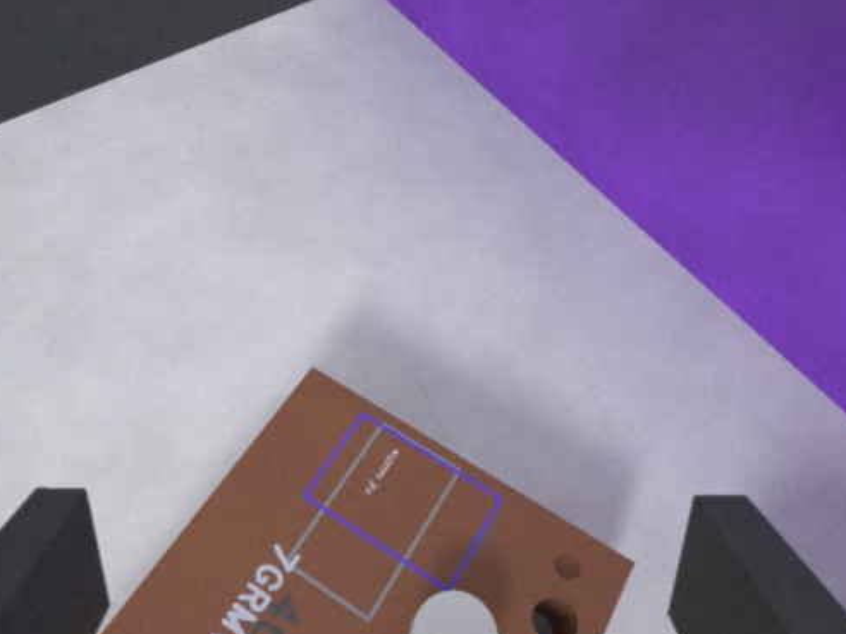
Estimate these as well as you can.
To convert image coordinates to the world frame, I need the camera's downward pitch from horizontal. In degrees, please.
roughly 57 deg
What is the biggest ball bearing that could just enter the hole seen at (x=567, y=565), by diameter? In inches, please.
roughly 0.5 inches
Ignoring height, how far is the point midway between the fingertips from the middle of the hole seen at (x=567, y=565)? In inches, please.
roughly 4.4 inches
